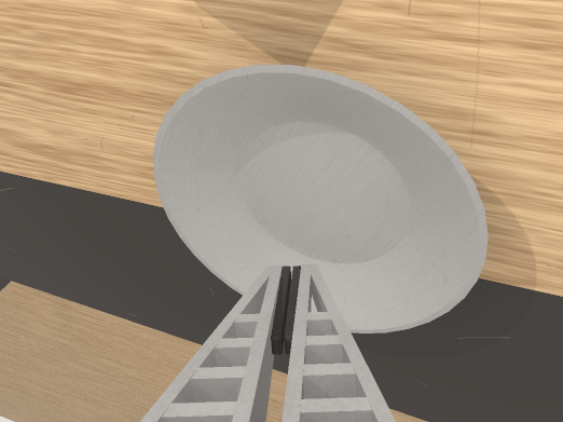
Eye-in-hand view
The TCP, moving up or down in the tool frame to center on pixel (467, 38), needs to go 5.0 cm up.
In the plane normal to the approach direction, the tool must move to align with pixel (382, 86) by 3.0 cm right and 3.2 cm up.
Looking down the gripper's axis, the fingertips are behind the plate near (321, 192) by 9.9 cm.
